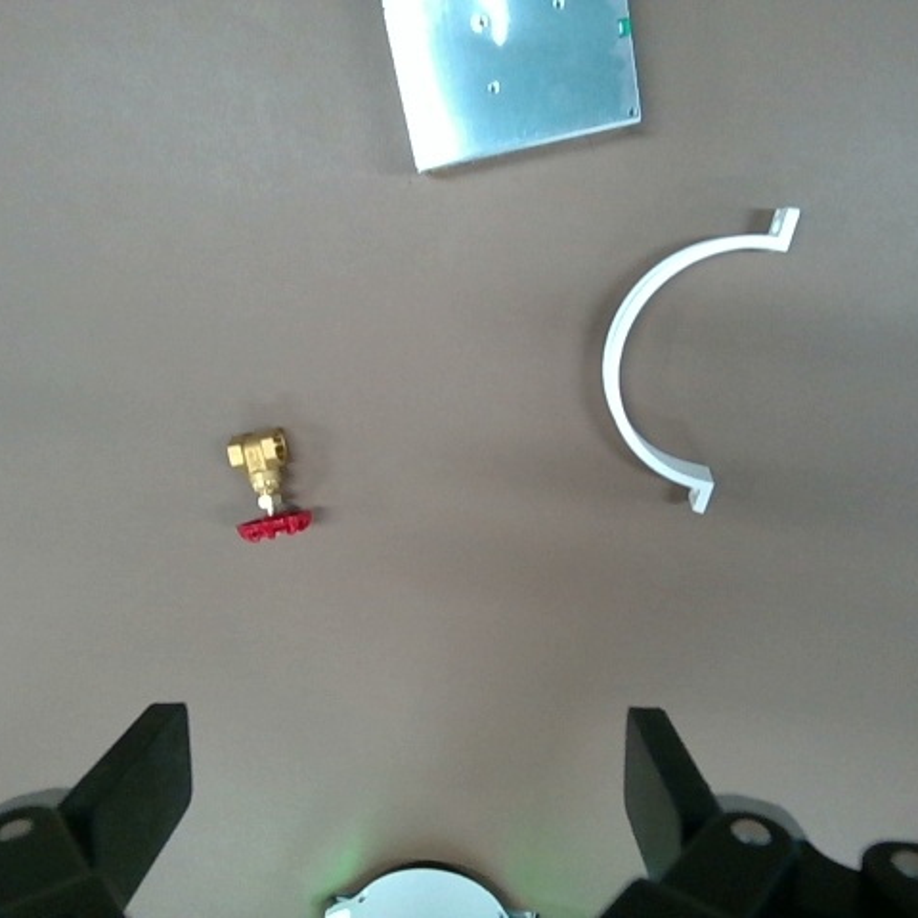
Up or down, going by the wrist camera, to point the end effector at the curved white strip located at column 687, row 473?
up
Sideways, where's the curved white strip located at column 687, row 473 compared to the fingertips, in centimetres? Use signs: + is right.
16.7
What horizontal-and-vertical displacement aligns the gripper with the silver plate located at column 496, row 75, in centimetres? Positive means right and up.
3.4, 25.8
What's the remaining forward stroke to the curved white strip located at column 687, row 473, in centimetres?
33.8
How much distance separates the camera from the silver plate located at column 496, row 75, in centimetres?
41.0
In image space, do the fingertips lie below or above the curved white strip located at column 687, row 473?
below
